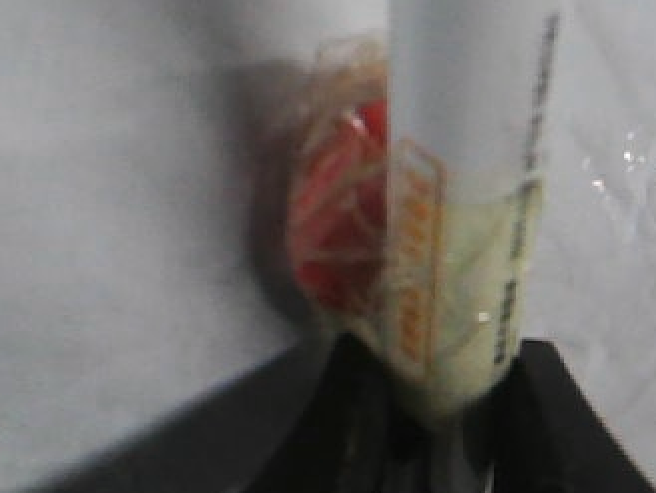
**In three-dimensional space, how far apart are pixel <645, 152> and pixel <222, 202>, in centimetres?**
Roughly 7.4 centimetres in a straight line.

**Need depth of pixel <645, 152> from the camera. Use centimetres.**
Around 15.2 centimetres.

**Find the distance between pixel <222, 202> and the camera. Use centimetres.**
Maybe 11.2 centimetres.

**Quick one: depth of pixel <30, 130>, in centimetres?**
Roughly 9.7 centimetres.

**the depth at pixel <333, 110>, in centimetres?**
That's 10.5 centimetres.

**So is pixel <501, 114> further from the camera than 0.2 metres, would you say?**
no

